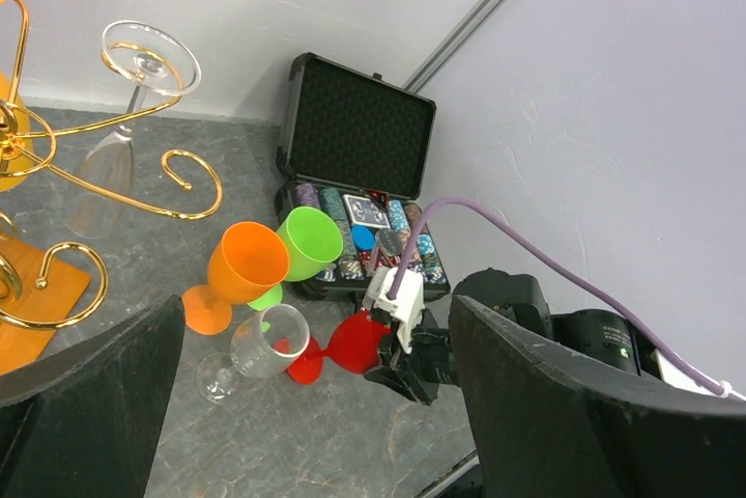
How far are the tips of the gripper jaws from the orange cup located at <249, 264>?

0.422 m

